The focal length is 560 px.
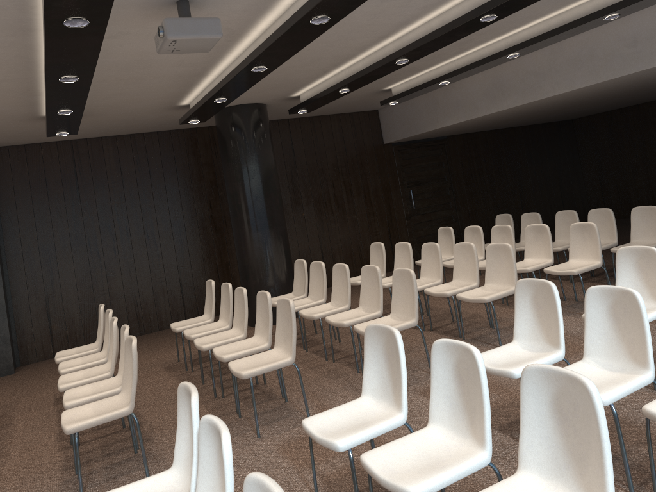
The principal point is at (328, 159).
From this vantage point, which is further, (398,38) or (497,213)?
(497,213)

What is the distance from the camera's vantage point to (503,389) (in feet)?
14.1

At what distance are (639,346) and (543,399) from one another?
4.00ft

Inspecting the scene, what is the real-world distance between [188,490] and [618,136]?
1247 centimetres

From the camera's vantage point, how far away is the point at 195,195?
368 inches

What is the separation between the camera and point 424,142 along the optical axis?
11.6 m

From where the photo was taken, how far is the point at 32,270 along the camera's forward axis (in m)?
8.16

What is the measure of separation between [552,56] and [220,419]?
6565 millimetres

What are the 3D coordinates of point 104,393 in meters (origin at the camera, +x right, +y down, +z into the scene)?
(-1.72, 1.80, 4.31)

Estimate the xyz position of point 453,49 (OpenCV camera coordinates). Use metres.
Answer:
(1.52, -1.33, 6.78)

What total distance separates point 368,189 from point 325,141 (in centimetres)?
126

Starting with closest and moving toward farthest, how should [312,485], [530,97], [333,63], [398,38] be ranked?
[312,485]
[398,38]
[333,63]
[530,97]

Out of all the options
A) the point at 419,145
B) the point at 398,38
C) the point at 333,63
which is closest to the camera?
the point at 398,38

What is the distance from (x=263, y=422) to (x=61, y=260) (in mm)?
5245

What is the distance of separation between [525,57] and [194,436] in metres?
6.72

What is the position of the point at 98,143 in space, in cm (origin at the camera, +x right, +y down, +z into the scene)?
(-359, -25, 877)

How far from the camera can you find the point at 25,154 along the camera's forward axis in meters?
8.31

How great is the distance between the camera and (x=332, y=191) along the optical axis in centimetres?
1048

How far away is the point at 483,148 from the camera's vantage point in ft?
40.2

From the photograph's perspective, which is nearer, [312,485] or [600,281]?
[312,485]

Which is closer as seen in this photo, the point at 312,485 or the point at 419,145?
the point at 312,485

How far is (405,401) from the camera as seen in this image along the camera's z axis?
299 centimetres

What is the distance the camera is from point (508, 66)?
26.3 feet
